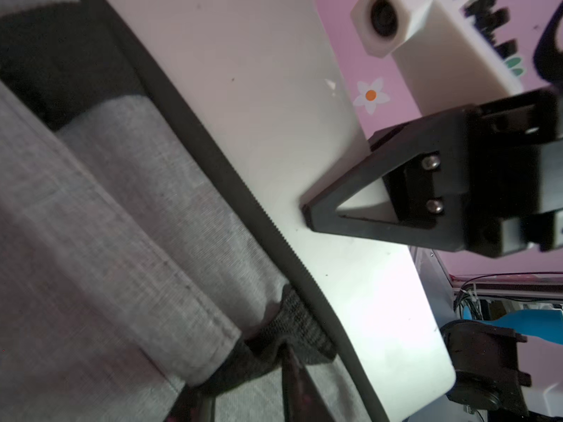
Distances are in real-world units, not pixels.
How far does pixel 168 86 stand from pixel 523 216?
15.3 cm

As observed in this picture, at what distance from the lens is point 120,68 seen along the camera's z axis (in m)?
0.078

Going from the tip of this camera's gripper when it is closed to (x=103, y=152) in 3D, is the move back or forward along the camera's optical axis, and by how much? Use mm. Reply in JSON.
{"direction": "back", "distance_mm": 22}

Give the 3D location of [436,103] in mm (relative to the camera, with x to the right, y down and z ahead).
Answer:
(75, -49, 126)

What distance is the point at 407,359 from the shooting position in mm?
156

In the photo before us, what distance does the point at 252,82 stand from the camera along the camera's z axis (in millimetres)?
106

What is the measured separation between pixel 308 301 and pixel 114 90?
117 mm

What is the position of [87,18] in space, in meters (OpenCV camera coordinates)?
(-0.065, -0.060, 0.072)

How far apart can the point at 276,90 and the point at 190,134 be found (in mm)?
45

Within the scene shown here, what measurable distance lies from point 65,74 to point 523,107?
0.558 ft

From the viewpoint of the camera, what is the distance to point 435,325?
160 millimetres

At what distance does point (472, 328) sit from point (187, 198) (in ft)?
1.405

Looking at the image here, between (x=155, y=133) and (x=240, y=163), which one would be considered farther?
(x=240, y=163)

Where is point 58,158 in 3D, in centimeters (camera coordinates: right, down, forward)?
(-6.4, -1.4, 6.0)

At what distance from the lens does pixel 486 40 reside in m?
0.107

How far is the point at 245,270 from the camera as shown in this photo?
103mm

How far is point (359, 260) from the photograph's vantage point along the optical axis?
0.446 feet

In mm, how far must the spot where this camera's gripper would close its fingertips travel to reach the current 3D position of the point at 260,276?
27

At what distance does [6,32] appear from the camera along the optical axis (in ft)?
0.198

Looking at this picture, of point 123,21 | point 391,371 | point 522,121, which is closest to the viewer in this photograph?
point 123,21

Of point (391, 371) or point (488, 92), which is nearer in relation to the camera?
point (488, 92)

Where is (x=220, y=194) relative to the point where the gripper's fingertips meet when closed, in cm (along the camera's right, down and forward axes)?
(-1.6, -5.9, 0.8)

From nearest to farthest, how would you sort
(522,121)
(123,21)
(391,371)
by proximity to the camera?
(123,21)
(522,121)
(391,371)

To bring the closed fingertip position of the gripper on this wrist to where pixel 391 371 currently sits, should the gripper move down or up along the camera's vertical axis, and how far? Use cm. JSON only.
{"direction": "down", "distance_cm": 4.1}

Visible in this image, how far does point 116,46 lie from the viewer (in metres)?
0.078

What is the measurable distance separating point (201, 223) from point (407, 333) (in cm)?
14.2
